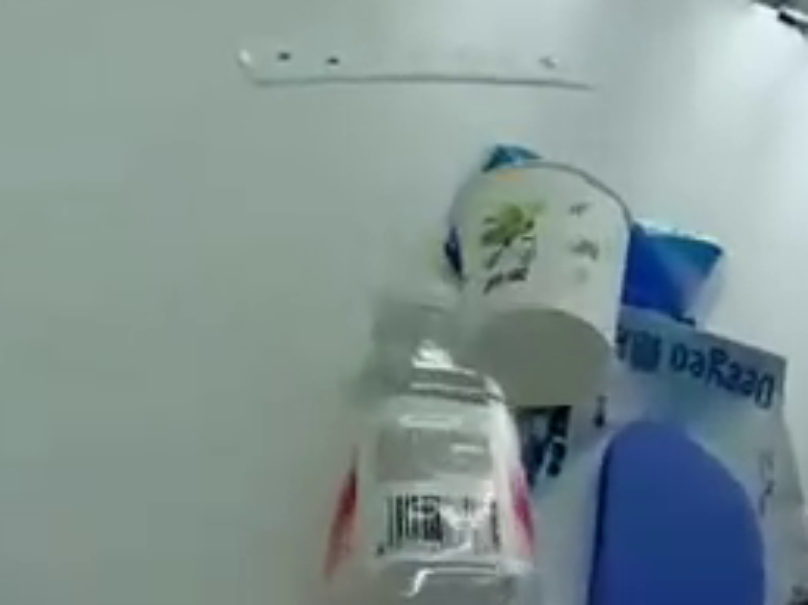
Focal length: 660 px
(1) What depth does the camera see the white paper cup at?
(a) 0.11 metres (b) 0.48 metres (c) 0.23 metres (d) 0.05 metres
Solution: (c)
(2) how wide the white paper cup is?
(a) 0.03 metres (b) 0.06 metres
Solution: (b)
